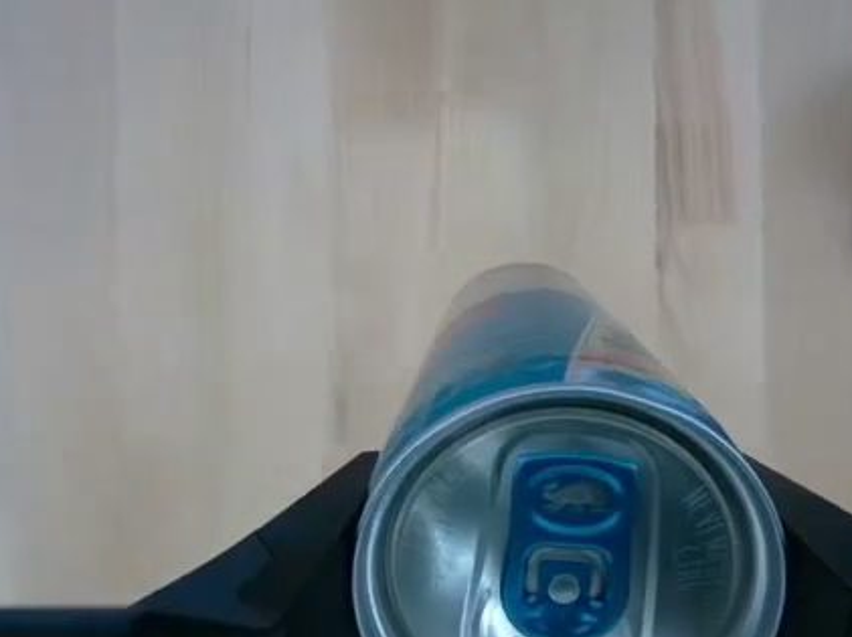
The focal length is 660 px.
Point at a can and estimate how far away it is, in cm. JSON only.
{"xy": [569, 563], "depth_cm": 7.3}
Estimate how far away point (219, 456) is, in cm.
27.9
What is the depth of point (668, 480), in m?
0.073
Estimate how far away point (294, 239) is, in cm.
28.0
